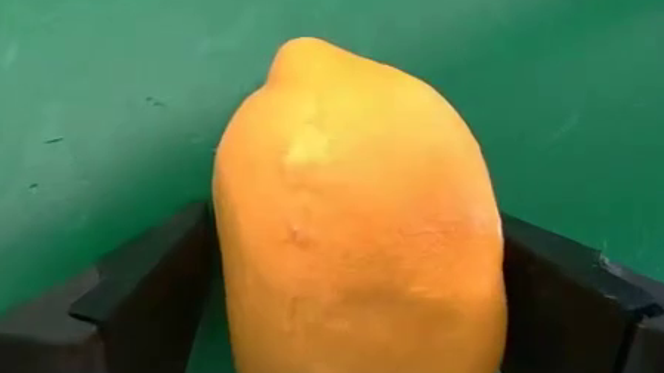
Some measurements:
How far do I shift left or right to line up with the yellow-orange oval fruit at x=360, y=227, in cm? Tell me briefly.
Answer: Best guess: 0.2 centimetres to the right.
